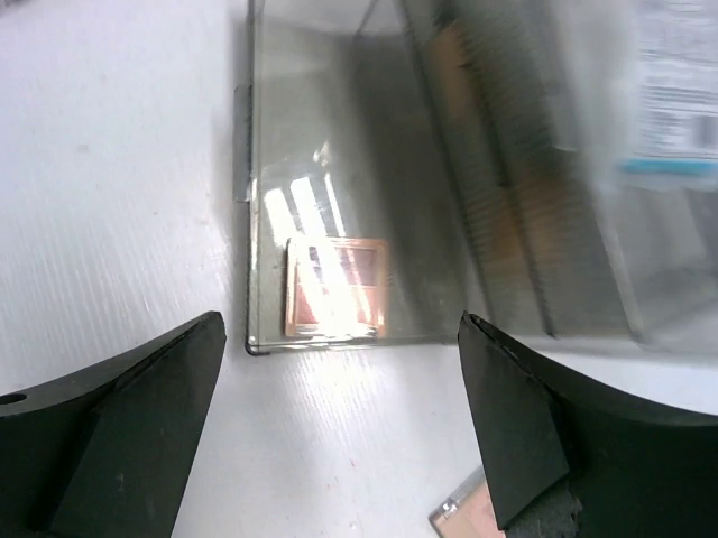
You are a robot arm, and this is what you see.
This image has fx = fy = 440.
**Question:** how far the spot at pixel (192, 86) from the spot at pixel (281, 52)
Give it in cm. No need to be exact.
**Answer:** 7 cm

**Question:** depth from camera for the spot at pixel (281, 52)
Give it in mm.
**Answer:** 319 mm

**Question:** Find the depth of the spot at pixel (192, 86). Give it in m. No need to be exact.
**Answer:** 0.30 m

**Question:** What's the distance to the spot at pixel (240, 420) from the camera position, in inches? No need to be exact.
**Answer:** 11 in

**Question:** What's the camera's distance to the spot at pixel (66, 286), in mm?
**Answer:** 259 mm

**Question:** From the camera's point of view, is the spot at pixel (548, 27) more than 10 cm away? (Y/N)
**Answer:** Y

